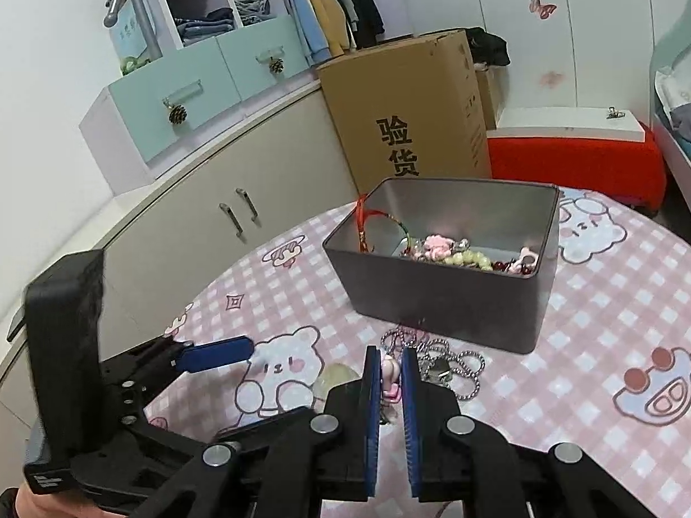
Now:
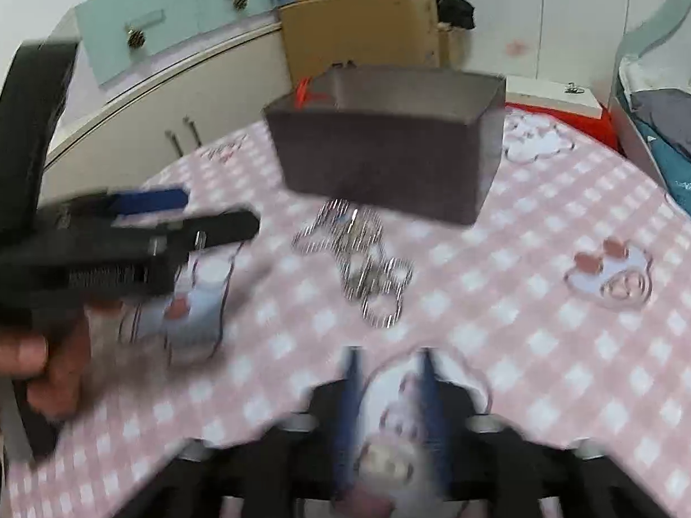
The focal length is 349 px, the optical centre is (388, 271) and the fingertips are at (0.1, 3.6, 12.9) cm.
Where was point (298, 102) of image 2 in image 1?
[356, 222]
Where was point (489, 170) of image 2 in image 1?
[546, 285]
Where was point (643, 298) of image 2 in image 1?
[684, 407]
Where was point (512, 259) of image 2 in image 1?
[566, 386]
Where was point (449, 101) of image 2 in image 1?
[504, 209]
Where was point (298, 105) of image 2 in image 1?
[356, 229]
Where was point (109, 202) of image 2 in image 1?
[177, 353]
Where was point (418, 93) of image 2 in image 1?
[474, 205]
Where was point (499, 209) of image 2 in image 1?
[557, 328]
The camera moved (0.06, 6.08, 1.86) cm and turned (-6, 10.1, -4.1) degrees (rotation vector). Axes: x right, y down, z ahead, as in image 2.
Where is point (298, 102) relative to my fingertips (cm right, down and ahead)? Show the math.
Match in image 1: (356, 222)
Lens distortion: too large to triangulate
Depth by eye ≈ 22.7 cm
Right of the camera ≈ -6.5 cm
Down from the camera ≈ -12.4 cm
Offset = (right, down, depth) - fingertips = (-6.5, -12.4, 22.7) - (0.1, 3.6, 12.9) = (-6.6, -16.0, 9.8) cm
If I closed now, would that point be between the fingertips? no
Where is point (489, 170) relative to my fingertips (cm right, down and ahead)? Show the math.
Match in image 1: (546, 285)
Lens distortion: too large to triangulate
Depth by eye ≈ 20.6 cm
Right of the camera ≈ 6.3 cm
Down from the camera ≈ -6.4 cm
Offset = (right, down, depth) - fingertips = (6.3, -6.4, 20.6) - (0.1, 3.6, 12.9) = (6.2, -10.0, 7.7) cm
If I closed now, would that point be between the fingertips? no
